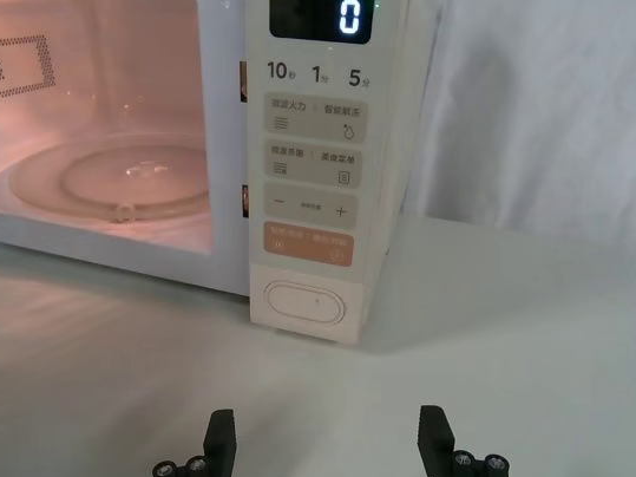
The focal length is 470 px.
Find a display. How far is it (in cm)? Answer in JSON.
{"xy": [323, 14], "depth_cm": 22.6}
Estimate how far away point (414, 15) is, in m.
0.25
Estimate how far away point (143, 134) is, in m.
0.59
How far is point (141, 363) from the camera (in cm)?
32.1
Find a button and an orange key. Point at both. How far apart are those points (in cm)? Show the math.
Button: at (308, 304), depth ≈ 32.0 cm
Orange key: at (308, 247), depth ≈ 29.7 cm
Gap across the image ≈ 3.8 cm
Depth gap = 32.0 − 29.7 = 2.3 cm
Total distance = √(gap across the image² + depth gap²) = √(3.8² + 2.3²) = 4.4 cm
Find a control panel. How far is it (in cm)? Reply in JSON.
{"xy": [312, 158], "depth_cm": 26.6}
